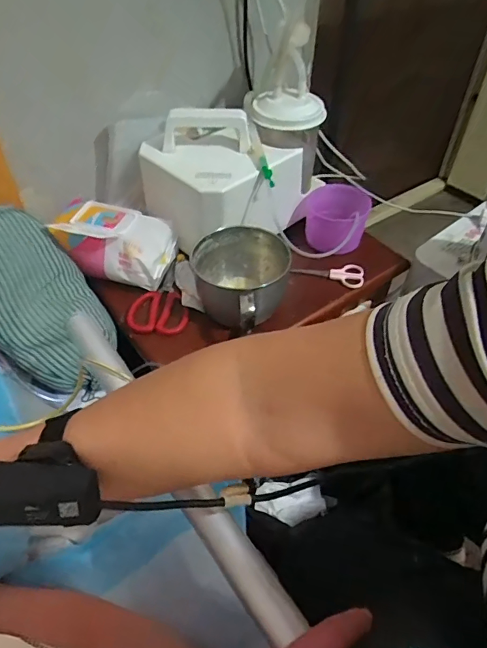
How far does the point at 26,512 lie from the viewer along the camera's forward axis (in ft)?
0.889

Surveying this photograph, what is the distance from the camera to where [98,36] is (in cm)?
64.9

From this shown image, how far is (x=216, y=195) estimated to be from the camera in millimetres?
634

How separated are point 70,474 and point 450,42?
0.810 metres

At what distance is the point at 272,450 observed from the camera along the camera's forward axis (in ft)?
0.902

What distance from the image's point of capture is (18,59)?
2.105 ft

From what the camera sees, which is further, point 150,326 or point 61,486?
point 150,326

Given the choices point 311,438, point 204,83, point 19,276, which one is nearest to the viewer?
point 311,438

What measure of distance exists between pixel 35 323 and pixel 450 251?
0.622 meters

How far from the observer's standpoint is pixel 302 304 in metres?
0.728

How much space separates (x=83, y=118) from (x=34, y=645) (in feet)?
2.199

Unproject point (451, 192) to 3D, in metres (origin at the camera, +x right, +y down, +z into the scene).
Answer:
(0.513, -0.325, 1.140)

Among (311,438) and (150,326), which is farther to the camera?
(150,326)

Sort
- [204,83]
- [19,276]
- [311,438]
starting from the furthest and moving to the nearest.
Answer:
[204,83], [19,276], [311,438]

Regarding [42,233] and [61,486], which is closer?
[61,486]

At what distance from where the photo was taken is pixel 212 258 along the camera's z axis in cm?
71.4

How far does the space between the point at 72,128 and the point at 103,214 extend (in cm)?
14.8

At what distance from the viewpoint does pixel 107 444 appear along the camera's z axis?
294 millimetres

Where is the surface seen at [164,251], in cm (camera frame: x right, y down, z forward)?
(-12.1, -11.0, 70.3)

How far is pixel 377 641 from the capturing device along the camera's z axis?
1.592ft

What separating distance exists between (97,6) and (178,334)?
0.458m

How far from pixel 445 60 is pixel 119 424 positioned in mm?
817

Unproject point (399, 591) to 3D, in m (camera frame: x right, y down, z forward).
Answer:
(0.169, 0.290, 0.501)
